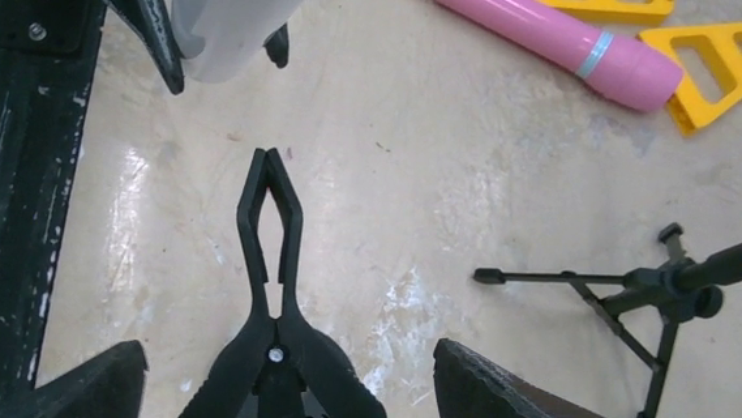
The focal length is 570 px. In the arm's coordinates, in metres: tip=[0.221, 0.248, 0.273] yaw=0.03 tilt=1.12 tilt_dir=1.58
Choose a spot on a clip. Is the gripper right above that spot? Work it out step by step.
Clip: pixel (275, 395)
Spot straight below the gripper: (283, 384)
Offset right in the picture ≈ -0.002 m
Offset up in the picture ≈ -0.004 m
Picture right, in the arm's axes = (cos(yaw), sin(yaw)) = (cos(0.03), sin(0.03)) = (1.000, 0.030)
Picture up, in the arm's axes = (-sin(yaw), cos(yaw)) = (-0.030, 1.000)
Move = offset right × picture right + offset up × picture up = -0.002 × (1.000, 0.030) + (-0.004) × (-0.030, 1.000) = (-0.002, -0.004) m
New position = tip + move = (0.221, 0.248) + (-0.002, -0.004) = (0.219, 0.244) m
Length of the move = √((-0.002)² + (-0.004)²) = 0.004 m
Lined up (within 0.02 m)? 0.004 < 0.02, so yes
